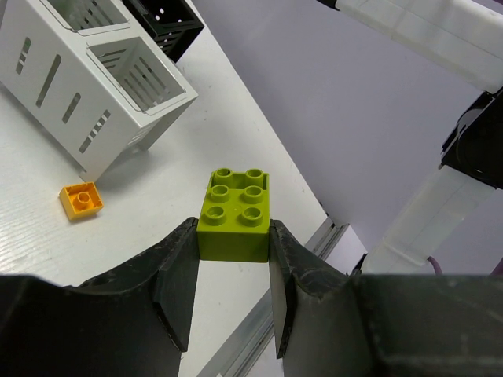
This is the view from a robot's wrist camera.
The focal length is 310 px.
**In which direction, right or left, would the white bin located at <82, 66> travel across the frame if it were taken away from the middle? Format: JSON**
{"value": "left"}

**Suppose the lens faces south horizontally: is the white bin located at <82, 66> more to the east or west of the image centre? Format: JSON**
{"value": "east"}

